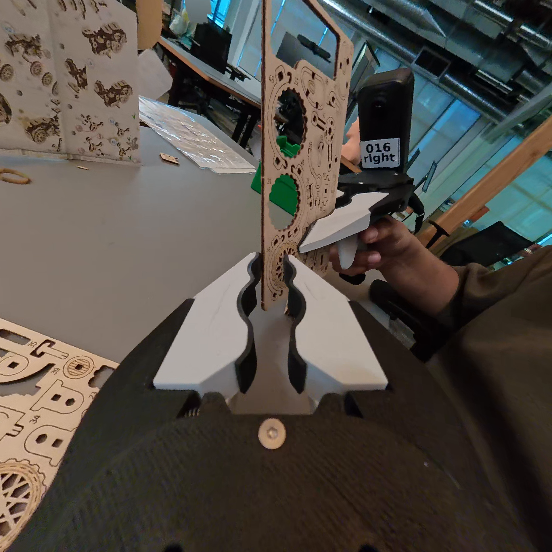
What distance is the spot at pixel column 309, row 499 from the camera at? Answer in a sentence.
The depth of the spot at pixel column 309, row 499 is 4.1 centimeters.
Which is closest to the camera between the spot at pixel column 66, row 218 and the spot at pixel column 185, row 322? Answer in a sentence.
Of the spot at pixel column 66, row 218 and the spot at pixel column 185, row 322, nearest the camera position is the spot at pixel column 185, row 322.
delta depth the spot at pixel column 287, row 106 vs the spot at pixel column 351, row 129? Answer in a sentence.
Subtracting the depth of the spot at pixel column 351, row 129 from that of the spot at pixel column 287, row 106 gives 153.9 centimeters.
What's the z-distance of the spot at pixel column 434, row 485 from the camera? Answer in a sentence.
Seen from the camera, the spot at pixel column 434, row 485 lies at a depth of 4.3 centimeters.
